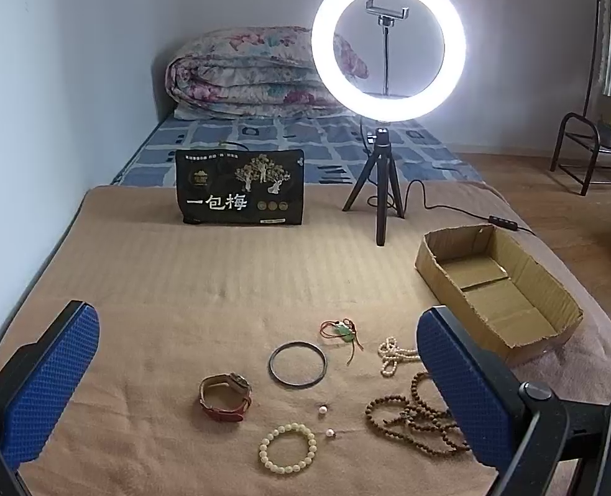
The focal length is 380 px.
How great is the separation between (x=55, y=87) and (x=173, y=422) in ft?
2.02

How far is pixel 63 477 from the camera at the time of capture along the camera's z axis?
0.29 m

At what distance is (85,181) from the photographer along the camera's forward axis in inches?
28.84

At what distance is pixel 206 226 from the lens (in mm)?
710

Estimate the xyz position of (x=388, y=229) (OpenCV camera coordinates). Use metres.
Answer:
(0.163, -0.034, 0.740)

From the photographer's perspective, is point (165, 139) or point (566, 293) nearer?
point (566, 293)

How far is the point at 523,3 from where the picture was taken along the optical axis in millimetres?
1570

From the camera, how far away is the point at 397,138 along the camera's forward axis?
1254mm

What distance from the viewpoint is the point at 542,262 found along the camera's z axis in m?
0.67

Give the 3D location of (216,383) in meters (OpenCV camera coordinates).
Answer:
(-0.101, 0.164, 0.428)

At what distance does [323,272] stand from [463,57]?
428 mm

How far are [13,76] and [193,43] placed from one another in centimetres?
90.2

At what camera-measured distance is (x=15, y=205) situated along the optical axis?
0.47 m

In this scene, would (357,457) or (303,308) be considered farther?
(303,308)

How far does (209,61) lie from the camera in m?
1.20

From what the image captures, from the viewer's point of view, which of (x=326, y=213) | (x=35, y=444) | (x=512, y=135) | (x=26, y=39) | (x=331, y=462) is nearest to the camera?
(x=35, y=444)

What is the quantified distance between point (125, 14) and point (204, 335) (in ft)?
3.00

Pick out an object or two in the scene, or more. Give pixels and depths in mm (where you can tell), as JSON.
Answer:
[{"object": "tripod", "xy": [386, 53], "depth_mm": 568}, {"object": "white bead strand", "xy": [393, 356]}, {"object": "tan blanket", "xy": [159, 302], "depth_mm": 530}, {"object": "cream bead bracelet", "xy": [288, 448]}, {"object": "brown watch", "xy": [226, 398], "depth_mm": 415}, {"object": "folded quilt", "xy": [253, 73], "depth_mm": 1264}]
